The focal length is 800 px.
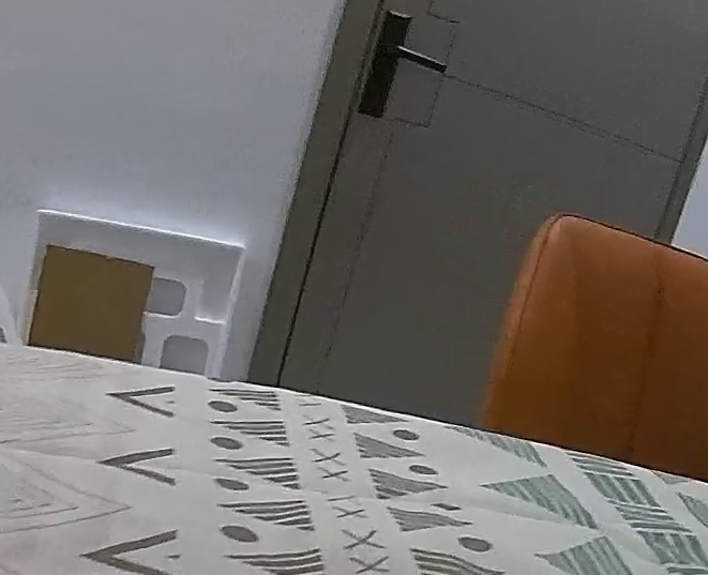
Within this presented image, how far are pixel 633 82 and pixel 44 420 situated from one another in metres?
1.618

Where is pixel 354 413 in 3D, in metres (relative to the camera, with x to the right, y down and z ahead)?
(0.000, 0.086, 0.540)

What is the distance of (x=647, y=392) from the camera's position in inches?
34.14

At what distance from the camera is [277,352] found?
5.813 feet

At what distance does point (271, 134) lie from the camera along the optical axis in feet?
5.425

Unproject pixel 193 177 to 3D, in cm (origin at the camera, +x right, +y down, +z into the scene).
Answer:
(-33.4, -24.0, 165.6)

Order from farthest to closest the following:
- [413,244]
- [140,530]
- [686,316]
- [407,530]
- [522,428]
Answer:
[413,244] > [686,316] > [522,428] > [407,530] > [140,530]

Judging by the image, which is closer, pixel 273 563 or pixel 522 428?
pixel 273 563

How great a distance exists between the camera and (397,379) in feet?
5.972

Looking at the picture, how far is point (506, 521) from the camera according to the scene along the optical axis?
439 mm

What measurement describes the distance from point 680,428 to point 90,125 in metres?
1.283

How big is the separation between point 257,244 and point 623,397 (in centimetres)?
102.2

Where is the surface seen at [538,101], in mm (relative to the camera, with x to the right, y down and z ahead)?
(400, -421, 1696)

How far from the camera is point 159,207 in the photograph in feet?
5.455

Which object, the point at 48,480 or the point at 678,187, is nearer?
the point at 48,480

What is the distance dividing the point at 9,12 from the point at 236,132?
22.03 inches

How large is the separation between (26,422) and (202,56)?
1.313 m

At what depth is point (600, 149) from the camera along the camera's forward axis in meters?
1.740

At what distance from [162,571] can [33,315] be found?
1431 millimetres

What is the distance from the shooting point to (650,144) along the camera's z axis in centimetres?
174.9

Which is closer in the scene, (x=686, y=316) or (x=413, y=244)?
(x=686, y=316)

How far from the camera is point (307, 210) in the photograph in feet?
5.588

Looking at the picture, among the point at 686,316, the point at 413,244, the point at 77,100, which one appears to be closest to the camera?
the point at 686,316
